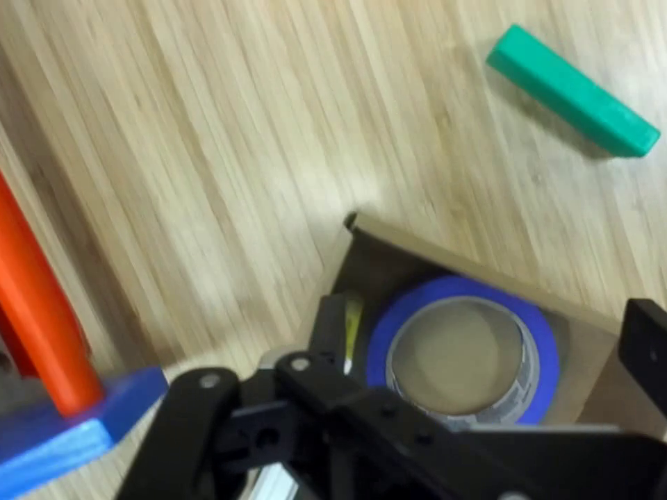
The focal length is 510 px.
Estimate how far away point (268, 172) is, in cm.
27.7
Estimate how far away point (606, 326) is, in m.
0.295
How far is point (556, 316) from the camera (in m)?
0.293
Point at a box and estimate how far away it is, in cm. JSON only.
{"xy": [383, 261], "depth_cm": 28.7}
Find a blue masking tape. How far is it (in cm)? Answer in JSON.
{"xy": [449, 287], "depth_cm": 26.6}
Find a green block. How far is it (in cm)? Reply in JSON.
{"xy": [522, 57], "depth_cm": 23.8}
